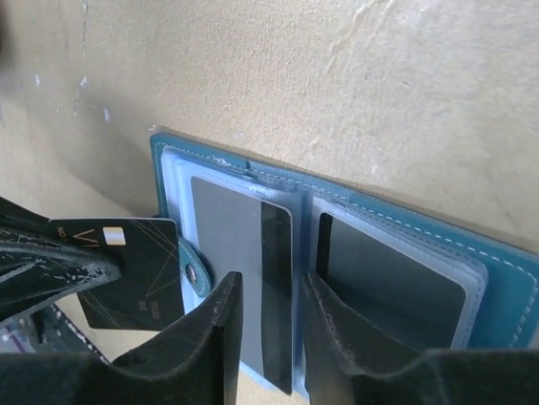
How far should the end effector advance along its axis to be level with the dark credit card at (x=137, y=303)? 2.4 cm
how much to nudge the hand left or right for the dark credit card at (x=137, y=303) Left: 6.9 cm
